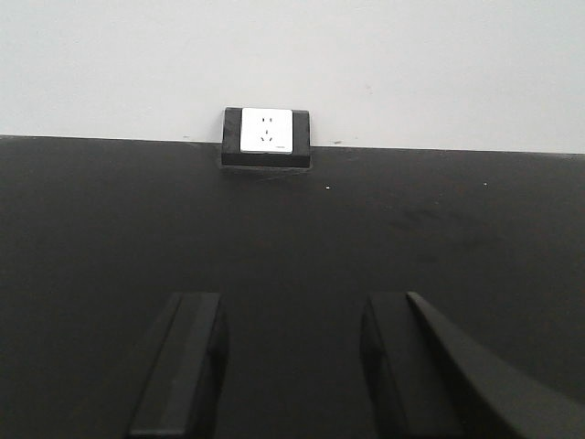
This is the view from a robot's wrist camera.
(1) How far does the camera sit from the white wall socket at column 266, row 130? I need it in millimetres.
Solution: 760mm
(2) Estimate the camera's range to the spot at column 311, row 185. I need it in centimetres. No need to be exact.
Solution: 71cm
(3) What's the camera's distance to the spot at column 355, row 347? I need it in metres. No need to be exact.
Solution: 0.44m
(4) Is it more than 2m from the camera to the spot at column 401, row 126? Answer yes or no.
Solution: no
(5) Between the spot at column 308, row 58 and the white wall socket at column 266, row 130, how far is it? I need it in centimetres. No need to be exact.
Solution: 14cm
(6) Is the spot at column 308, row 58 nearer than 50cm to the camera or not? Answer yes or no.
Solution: no
